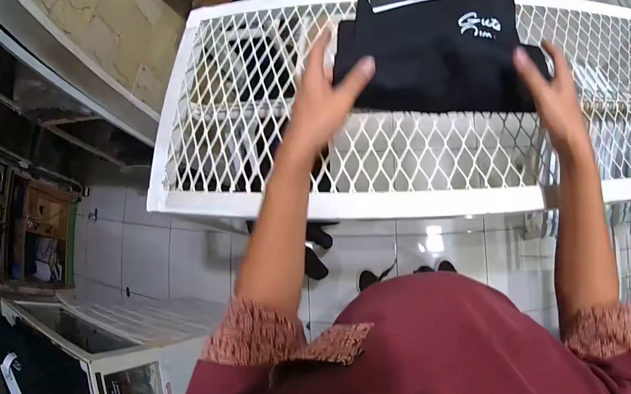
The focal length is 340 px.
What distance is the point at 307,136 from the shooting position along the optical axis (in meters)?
0.357

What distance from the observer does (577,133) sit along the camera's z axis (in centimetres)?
28.8

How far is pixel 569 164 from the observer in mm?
304

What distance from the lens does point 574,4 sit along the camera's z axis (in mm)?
405

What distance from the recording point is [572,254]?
0.317 meters

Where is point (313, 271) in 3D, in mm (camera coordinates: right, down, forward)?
(-14, 216, 976)

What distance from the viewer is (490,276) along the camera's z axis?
1334mm

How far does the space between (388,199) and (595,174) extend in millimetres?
486

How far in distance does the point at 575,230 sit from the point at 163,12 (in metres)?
0.990

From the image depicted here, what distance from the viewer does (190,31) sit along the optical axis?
573 mm

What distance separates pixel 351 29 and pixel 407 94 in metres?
0.161

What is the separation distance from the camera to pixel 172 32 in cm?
80.4

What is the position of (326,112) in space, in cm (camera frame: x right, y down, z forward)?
(1.1, -9.2, 36.5)

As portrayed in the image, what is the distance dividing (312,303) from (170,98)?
3.751 ft

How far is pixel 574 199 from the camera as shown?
307 millimetres

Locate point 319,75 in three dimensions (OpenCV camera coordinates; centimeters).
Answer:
(0.1, -13.7, 37.2)
